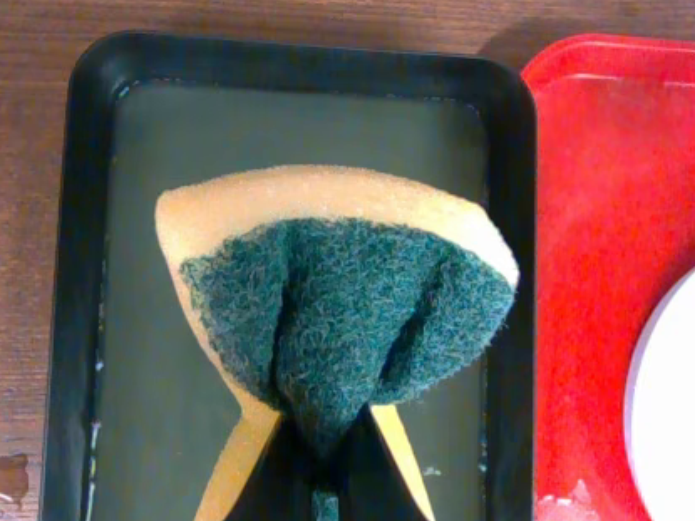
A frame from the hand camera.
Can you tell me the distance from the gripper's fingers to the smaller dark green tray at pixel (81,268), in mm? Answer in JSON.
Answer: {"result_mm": 161}
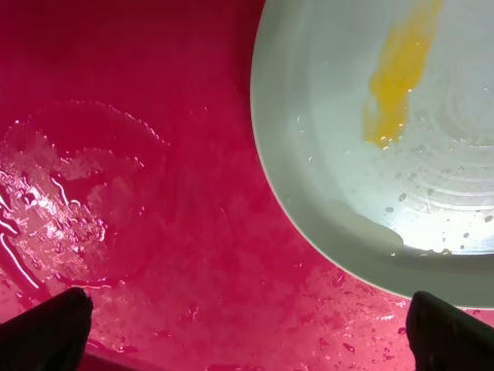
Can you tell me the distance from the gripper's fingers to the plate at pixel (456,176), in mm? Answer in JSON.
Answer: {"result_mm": 115}
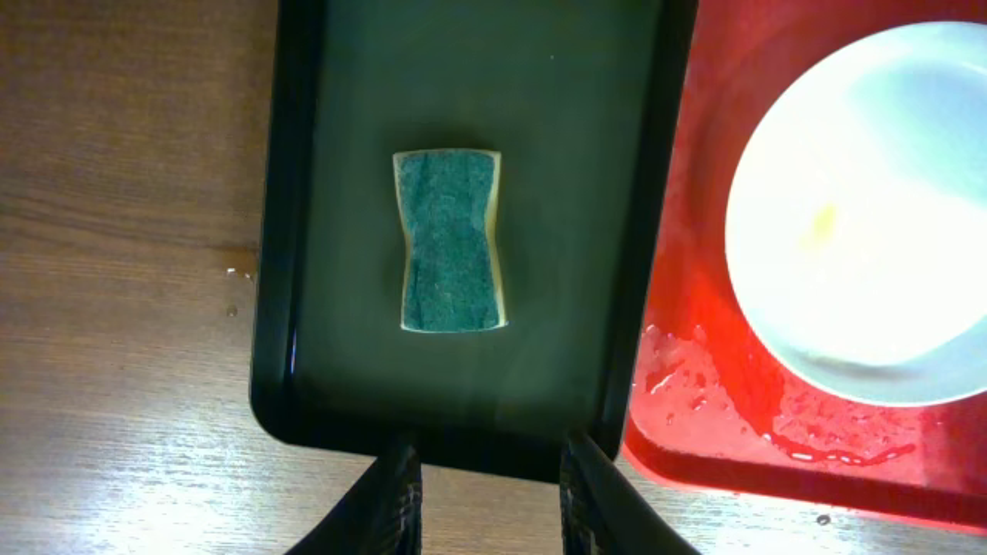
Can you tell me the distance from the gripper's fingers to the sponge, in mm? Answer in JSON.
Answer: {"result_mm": 164}
